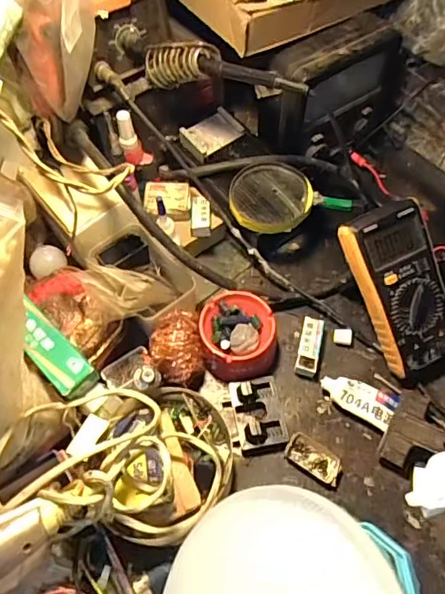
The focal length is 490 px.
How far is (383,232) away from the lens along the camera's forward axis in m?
0.491

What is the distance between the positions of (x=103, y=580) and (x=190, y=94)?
0.540 metres

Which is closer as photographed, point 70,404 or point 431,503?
point 431,503

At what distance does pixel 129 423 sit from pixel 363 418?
0.228m

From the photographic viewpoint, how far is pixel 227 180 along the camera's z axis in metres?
0.591

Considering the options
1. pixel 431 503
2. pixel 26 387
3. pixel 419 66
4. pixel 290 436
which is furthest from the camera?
pixel 419 66

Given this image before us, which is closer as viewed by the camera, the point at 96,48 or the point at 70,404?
the point at 70,404

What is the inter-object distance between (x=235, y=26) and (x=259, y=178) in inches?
6.65

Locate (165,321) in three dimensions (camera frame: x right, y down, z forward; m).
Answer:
(-0.059, 0.024, 0.511)

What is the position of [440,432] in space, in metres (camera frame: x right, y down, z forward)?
(0.203, 0.125, 0.483)

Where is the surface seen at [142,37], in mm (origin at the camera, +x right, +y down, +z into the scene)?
(-91, -293, 532)

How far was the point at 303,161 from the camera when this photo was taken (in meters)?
0.601

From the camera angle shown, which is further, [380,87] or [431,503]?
[380,87]

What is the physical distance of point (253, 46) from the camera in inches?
19.59

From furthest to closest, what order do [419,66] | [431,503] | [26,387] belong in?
[419,66] > [26,387] > [431,503]

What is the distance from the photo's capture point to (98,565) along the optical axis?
0.446 metres

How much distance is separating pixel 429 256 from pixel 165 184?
0.304m

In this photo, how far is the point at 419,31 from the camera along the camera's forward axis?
604 millimetres

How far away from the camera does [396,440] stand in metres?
0.490

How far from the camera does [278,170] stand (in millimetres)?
583

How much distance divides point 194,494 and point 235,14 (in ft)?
1.505

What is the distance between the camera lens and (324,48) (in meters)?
0.527

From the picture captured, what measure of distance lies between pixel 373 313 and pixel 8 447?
14.12 inches
